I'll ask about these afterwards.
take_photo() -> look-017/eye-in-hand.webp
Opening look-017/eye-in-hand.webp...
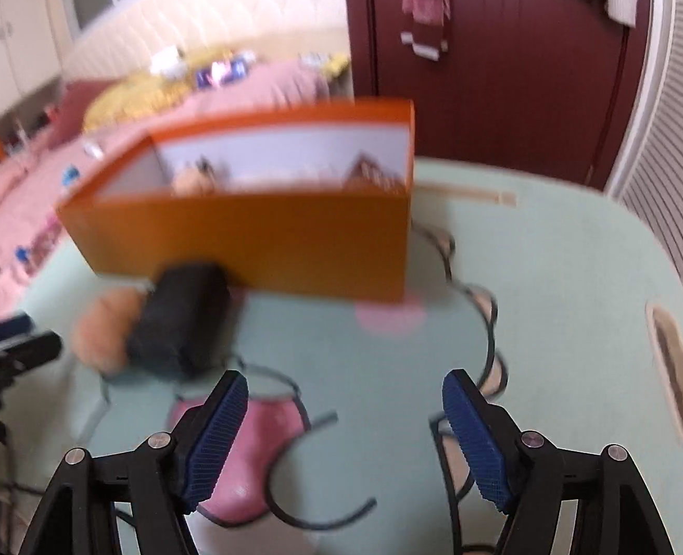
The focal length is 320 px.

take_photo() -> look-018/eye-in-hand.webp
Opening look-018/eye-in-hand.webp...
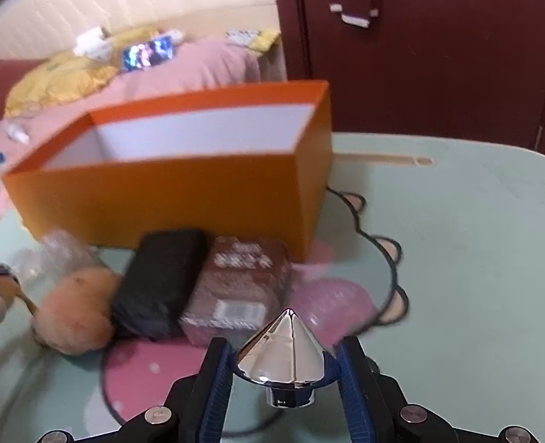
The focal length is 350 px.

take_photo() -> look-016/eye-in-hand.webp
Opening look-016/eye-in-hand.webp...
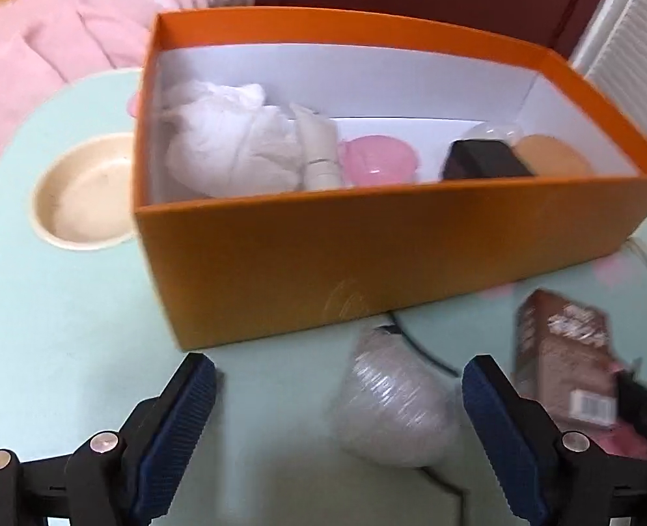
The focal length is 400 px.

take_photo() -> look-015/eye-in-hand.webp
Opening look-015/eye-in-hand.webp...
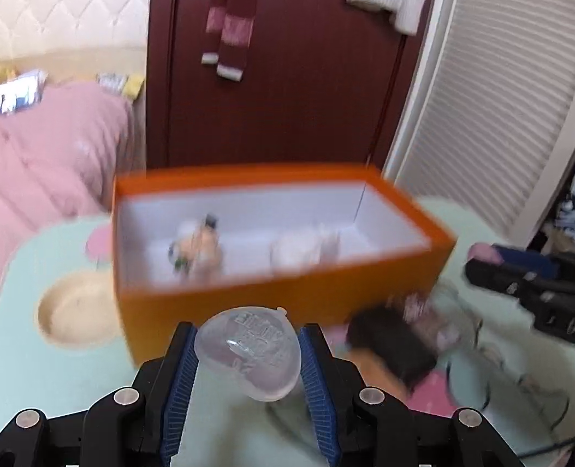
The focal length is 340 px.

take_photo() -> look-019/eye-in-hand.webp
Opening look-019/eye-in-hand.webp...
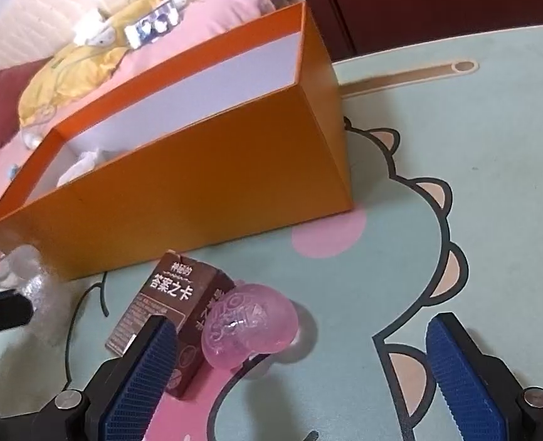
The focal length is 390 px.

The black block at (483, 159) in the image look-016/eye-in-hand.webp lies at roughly 7 inches from the camera.
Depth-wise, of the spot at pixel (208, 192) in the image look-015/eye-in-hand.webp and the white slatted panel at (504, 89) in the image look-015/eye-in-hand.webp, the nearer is the spot at pixel (208, 192) in the image look-015/eye-in-hand.webp.
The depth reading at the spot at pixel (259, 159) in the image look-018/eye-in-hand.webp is 6 inches.
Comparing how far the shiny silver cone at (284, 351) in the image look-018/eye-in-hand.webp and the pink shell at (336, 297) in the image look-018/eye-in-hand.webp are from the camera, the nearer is the shiny silver cone.
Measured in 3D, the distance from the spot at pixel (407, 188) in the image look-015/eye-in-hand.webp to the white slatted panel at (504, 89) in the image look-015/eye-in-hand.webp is 19 inches.
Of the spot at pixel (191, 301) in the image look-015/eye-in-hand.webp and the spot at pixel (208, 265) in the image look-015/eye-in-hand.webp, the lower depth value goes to the spot at pixel (191, 301) in the image look-015/eye-in-hand.webp.
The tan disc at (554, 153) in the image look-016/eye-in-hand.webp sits 7 inches from the camera.
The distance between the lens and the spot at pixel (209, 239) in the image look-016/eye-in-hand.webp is 4 inches.
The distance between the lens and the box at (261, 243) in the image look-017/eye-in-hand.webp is 6 inches.
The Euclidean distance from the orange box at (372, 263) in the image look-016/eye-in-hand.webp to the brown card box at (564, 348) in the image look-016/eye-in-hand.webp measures 3 inches.
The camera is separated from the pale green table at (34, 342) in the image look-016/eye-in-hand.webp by 5 inches.
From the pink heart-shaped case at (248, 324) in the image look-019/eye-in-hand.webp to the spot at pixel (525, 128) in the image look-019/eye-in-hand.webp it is 6 inches.
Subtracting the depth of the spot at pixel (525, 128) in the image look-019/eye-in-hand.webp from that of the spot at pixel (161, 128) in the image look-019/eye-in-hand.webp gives 5 inches.
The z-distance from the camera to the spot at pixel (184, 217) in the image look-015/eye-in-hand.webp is 11 inches.
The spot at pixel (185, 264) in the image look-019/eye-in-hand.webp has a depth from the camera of 7 inches.
